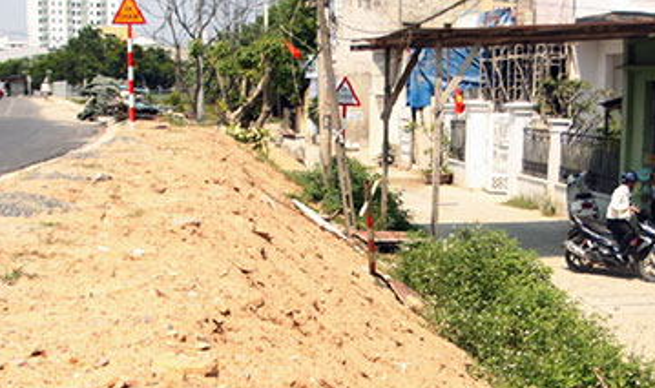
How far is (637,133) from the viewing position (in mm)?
15876

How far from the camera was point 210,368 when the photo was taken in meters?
4.81

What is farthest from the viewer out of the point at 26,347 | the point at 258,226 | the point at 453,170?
the point at 453,170

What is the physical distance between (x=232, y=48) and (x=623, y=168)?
59.2ft

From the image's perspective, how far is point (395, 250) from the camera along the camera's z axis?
1323cm

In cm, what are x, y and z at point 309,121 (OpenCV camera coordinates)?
(-86, -356, 4260)

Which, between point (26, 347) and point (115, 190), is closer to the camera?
point (26, 347)

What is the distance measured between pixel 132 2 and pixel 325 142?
16.1 feet

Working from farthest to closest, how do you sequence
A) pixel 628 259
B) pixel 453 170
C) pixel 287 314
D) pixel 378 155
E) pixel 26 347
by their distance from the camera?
1. pixel 378 155
2. pixel 453 170
3. pixel 628 259
4. pixel 287 314
5. pixel 26 347

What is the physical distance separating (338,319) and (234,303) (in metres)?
1.47

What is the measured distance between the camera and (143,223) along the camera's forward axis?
8.36m

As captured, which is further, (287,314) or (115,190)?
(115,190)

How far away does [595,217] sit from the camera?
1305 centimetres

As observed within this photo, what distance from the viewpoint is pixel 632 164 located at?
634 inches

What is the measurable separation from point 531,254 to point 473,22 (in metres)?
23.4

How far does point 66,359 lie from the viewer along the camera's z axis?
4773 mm

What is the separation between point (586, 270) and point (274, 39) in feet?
47.6

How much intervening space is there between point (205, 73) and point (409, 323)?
3515 centimetres

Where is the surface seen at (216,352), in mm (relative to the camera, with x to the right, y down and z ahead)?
(-644, 927, 5169)

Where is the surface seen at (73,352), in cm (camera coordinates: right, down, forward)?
(-137, 86, 487)

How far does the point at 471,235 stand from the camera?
404 inches

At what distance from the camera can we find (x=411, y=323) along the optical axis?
28.9ft

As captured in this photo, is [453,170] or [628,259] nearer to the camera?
[628,259]
